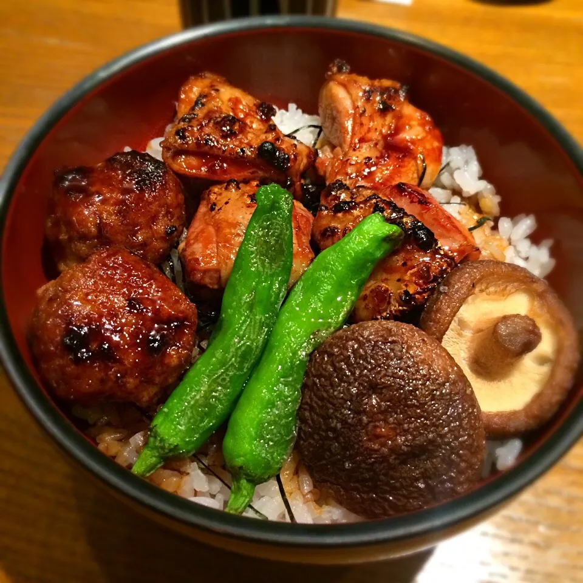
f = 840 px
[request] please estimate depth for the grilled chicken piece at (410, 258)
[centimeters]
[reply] 21.7
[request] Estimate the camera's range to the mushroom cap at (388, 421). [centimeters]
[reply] 19.3
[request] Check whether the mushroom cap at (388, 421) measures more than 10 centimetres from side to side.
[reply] No
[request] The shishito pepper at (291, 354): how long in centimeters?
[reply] 8.1
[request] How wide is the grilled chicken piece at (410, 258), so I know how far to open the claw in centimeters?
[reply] 3.8
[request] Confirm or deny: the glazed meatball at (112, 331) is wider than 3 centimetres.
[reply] Yes
